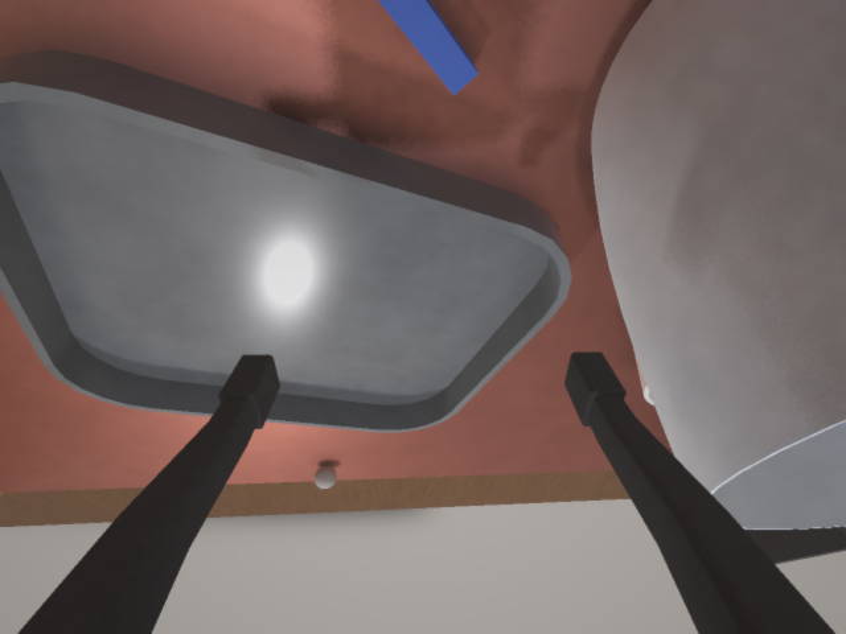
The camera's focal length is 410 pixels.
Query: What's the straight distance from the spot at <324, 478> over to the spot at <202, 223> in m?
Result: 0.403 m
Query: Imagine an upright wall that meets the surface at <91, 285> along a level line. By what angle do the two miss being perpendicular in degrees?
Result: 0 deg
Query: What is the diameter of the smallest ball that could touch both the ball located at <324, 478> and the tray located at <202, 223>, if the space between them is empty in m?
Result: 0.179 m
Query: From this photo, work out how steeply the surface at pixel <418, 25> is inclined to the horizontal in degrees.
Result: 0 deg
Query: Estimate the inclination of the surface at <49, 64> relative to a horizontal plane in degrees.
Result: 90 deg
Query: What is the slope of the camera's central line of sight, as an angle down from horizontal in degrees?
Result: 38 deg
